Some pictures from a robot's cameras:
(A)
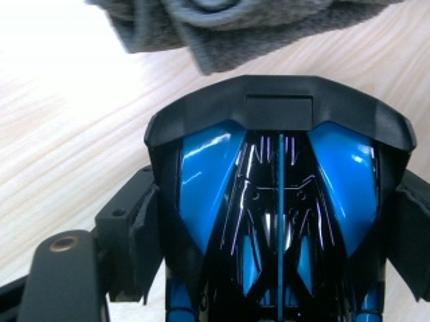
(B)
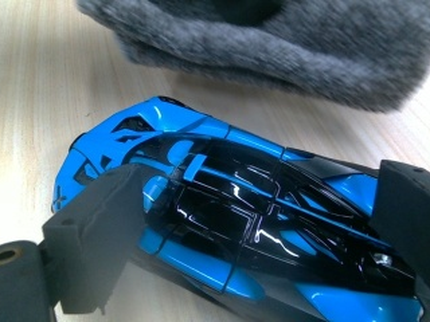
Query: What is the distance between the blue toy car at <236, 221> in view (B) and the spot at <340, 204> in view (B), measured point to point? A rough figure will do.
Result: 3 centimeters
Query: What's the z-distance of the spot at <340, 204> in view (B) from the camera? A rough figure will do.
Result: 9 centimeters
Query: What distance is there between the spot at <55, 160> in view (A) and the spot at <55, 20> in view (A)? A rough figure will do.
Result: 15 centimeters
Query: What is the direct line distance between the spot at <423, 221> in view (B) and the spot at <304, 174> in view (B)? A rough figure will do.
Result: 4 centimeters
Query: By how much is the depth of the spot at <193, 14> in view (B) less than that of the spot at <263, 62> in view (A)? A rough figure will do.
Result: 14 centimeters
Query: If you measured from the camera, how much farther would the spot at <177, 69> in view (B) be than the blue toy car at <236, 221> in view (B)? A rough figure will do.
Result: 6 centimeters
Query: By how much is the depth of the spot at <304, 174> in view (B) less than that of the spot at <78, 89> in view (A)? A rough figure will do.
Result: 15 centimeters
